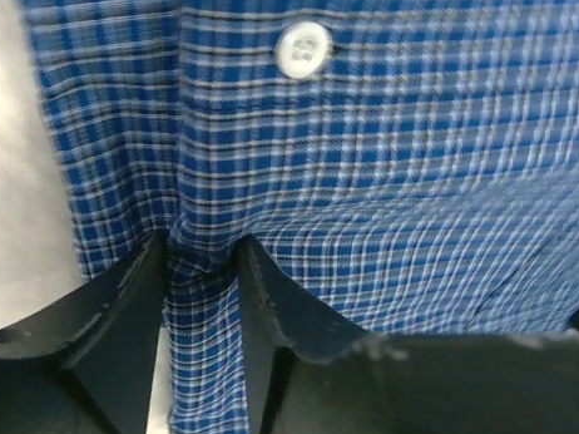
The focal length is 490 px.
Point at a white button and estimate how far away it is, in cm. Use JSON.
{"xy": [305, 50], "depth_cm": 12.6}
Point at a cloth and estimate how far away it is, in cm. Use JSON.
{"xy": [204, 294], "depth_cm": 15.4}
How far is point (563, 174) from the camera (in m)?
0.168
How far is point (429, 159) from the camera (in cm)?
14.7
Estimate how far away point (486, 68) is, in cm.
14.0
